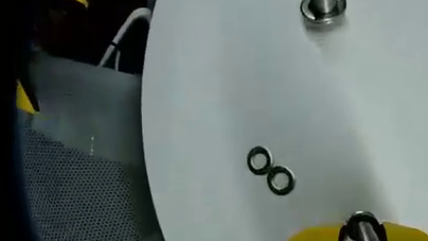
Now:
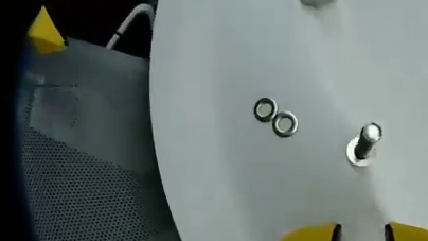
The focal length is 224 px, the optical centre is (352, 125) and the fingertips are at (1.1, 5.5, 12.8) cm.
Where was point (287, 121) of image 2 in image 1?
[283, 177]
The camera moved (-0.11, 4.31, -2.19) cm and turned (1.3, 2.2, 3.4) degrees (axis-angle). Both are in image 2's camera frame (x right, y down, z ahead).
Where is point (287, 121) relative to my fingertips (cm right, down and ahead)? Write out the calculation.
Match in image 1: (283, 177)
Lens distortion: small
With the camera's turn undone = (283, 177) rotated by (-1.3, -2.2, -3.4) degrees = (276, 187)
Shift in y = 187 - 121 = 66 px
Pixels from centre = 187 - 125 = 62 px
Depth = (focal length * move down - pixels from centre * move ahead) / shift = (224 * 4.31 - 62 * (-2.19)) / 66 = (965.44 - (-135.78)) / 66 = 1101.22 / 66 = 16.7 cm
Right of the camera ~ -5.0 cm
Down from the camera ~ -0.3 cm
From the fingertips = (right, down, depth) - fingertips = (-5.0, -0.3, 16.7) - (1.1, 5.5, 12.8) = (-6.1, -5.8, 3.9) cm
Is that point where the fingertips would close? no
